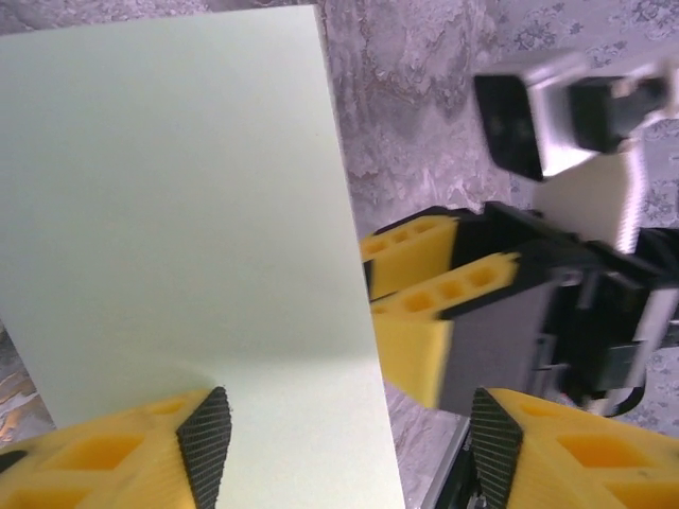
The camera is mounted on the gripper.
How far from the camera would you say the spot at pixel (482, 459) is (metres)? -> 0.087 m.
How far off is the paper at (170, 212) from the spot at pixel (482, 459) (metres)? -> 0.081 m.
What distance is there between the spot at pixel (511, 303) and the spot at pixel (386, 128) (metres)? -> 0.175 m.
